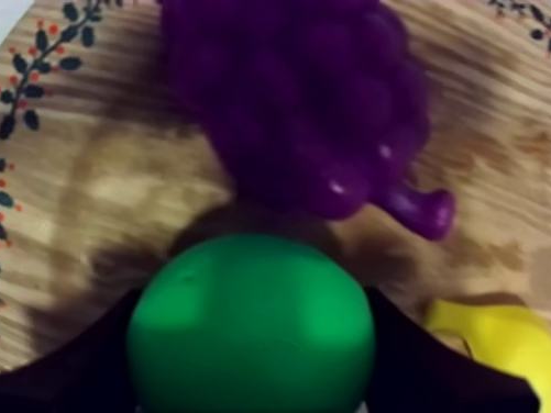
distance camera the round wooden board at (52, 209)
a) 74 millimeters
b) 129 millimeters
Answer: b) 129 millimeters
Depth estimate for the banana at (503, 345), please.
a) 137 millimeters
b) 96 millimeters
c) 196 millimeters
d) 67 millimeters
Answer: a) 137 millimeters
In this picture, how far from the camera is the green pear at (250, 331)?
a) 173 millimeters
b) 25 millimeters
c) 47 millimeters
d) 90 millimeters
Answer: d) 90 millimeters
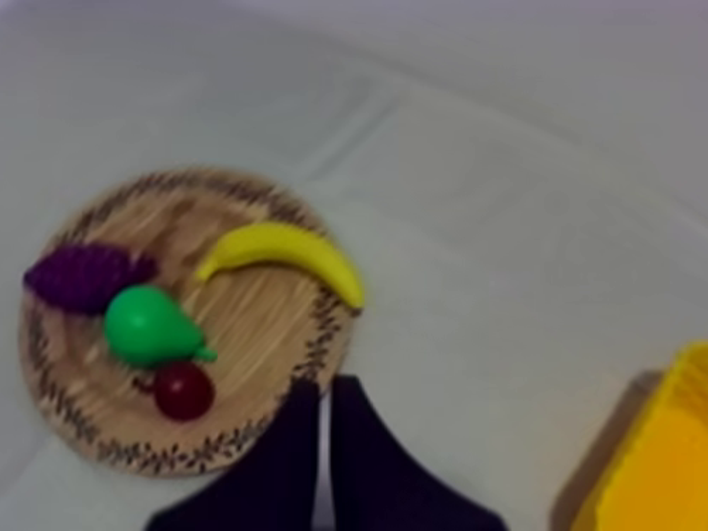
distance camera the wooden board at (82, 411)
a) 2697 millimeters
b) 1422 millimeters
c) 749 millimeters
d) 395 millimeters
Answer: d) 395 millimeters
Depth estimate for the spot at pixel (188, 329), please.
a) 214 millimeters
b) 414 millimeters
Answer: b) 414 millimeters
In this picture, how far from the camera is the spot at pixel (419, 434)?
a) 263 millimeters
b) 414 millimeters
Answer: b) 414 millimeters
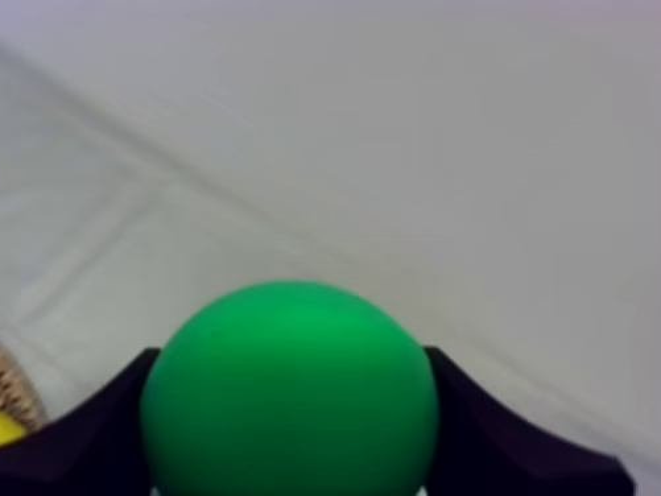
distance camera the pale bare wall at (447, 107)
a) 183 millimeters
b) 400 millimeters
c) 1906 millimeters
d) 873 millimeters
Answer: b) 400 millimeters
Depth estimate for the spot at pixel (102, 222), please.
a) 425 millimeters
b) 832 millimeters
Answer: a) 425 millimeters
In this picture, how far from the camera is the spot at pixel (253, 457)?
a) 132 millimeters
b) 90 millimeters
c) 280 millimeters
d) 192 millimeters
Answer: b) 90 millimeters
